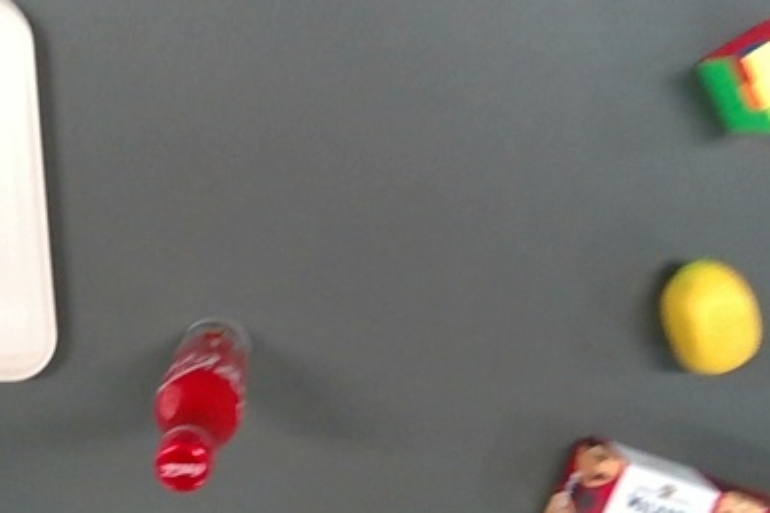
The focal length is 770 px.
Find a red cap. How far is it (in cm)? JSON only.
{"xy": [183, 462], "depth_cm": 38.4}
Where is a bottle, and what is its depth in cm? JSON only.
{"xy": [200, 397], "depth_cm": 42.1}
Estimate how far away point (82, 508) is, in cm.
58.5
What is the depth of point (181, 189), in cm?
53.6
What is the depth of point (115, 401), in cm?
56.8
